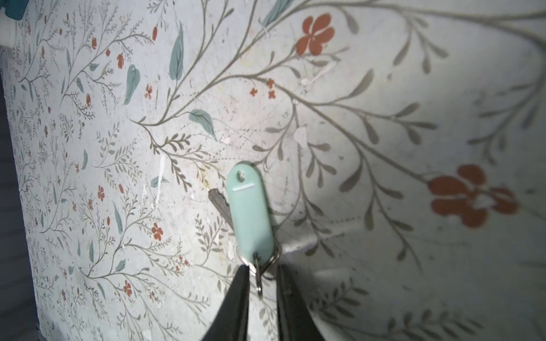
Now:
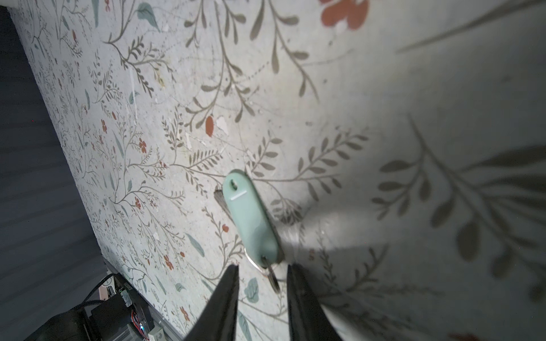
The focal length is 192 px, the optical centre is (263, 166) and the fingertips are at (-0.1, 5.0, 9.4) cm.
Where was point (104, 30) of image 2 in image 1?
[135, 111]
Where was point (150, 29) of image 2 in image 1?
[203, 134]
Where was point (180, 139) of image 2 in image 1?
[218, 245]
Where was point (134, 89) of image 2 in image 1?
[163, 176]
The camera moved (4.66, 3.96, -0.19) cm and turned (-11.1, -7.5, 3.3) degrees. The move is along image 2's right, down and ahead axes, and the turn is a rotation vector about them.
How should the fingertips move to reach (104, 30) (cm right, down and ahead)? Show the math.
In image 1: (135, 111)
Lens distortion: small
Without the rotation = (135, 111) rotated by (11.1, 7.5, -3.3) degrees = (157, 81)
Parallax in x = 157 - 104 = 53 px
Pixels from centre = 157 - 263 = -106 px
Depth = (focal length * move right - pixels from centre * move ahead) / parallax = (192 * 4.66 - (-106) * (-0.19)) / 53 = (894.72 - 20.14) / 53 = 874.58 / 53 = 16.5 cm
Right of the camera ≈ -13.7 cm
Down from the camera ≈ -11.0 cm
From the fingertips = (right, down, depth) - fingertips = (-13.7, -11.0, 16.5) - (-0.1, 5.0, 9.4) = (-13.6, -16.0, 7.1) cm
Would closing now pinch that exact spot? no
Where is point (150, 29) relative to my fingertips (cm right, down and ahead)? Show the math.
In image 1: (203, 134)
Lens distortion: small
Without the rotation = (203, 134) rotated by (11.1, 7.5, -3.3) degrees = (225, 99)
Parallax in x = 225 - 150 = 75 px
Pixels from centre = 225 - 263 = -38 px
Depth = (focal length * move right - pixels from centre * move ahead) / parallax = (192 * 4.66 - (-38) * (-0.19)) / 75 = (894.72 - 7.22) / 75 = 887.5 / 75 = 11.8 cm
Right of the camera ≈ -7.0 cm
Down from the camera ≈ -7.9 cm
From the fingertips = (right, down, depth) - fingertips = (-7.0, -7.9, 11.8) - (-0.1, 5.0, 9.4) = (-6.9, -12.9, 2.4) cm
Would closing now pinch that exact spot? no
